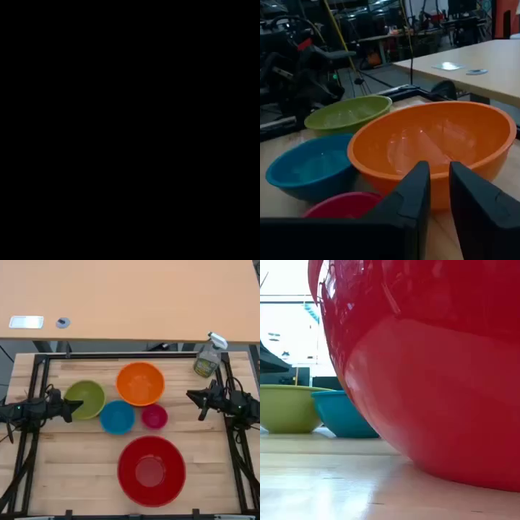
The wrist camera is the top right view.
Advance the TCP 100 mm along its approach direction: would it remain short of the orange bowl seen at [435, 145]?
yes

